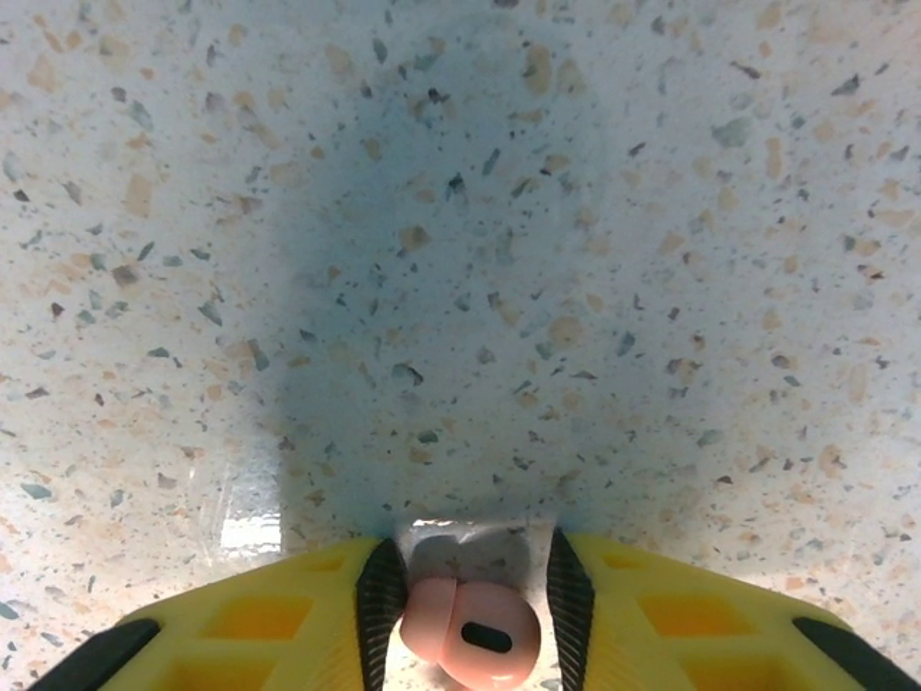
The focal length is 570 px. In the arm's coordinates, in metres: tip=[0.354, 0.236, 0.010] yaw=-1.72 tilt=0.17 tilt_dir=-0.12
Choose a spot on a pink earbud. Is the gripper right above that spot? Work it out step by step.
Pink earbud: pixel (478, 629)
Spot straight below the gripper: (470, 560)
Offset right in the image ~ 0.001 m
Offset up in the image ~ -0.007 m
Image right, in the arm's axes = (cos(yaw), sin(yaw)) = (cos(-1.72), sin(-1.72)) = (-0.149, -0.989)
Image up, in the arm's axes = (-sin(yaw), cos(yaw)) = (0.989, -0.149)
Move = offset right * image right + offset up * image up = 0.001 * (-0.149, -0.989) + (-0.007) * (0.989, -0.149) = (-0.007, 0.000) m
Target = tip + move = (0.354, 0.236) + (-0.007, 0.000) = (0.347, 0.236) m
Distance to move = sqrt((-0.007)**2 + 0.000**2) = 0.007 m
Lined up (within 0.02 m)? 0.007 < 0.02, so yes
